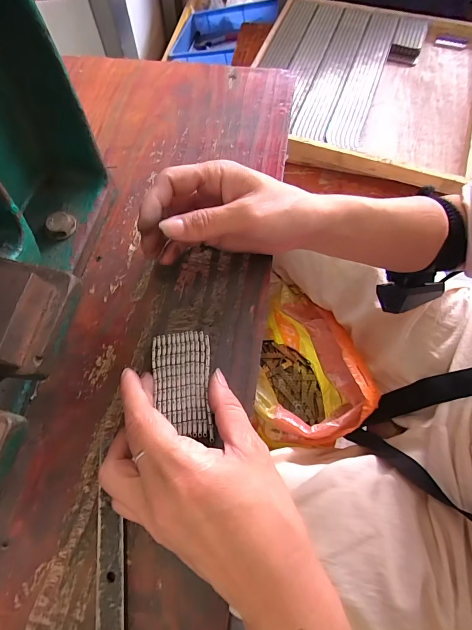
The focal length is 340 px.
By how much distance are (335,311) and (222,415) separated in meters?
0.322

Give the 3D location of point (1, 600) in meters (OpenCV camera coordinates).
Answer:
(-0.133, 0.160, 0.193)

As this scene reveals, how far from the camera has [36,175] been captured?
25.9cm

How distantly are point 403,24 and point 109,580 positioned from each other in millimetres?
918

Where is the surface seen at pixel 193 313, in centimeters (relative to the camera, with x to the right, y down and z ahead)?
(-3.3, -0.3, 25.5)

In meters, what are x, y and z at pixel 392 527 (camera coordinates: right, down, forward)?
(0.149, 0.203, 0.362)

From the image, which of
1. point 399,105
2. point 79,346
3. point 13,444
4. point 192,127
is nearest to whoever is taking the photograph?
point 13,444

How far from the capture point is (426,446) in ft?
1.407

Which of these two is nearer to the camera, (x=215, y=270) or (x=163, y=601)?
(x=163, y=601)

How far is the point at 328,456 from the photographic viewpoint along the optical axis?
0.466 meters

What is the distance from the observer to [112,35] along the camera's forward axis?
3.002 ft

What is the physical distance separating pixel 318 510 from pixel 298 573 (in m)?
0.212

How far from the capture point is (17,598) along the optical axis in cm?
19.4

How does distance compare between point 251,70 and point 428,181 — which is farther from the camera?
point 428,181

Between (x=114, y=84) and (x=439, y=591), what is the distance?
1.933ft

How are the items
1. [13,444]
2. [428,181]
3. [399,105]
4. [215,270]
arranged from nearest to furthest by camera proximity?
[13,444]
[215,270]
[428,181]
[399,105]

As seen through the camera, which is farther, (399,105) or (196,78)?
(399,105)

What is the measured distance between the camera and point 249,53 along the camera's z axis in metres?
0.692

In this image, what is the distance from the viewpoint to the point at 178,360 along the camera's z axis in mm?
231

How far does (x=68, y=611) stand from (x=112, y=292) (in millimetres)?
193

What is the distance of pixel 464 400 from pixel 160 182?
38.6 cm

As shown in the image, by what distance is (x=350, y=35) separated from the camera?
2.030 ft

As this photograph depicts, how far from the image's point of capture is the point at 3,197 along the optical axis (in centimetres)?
17.1
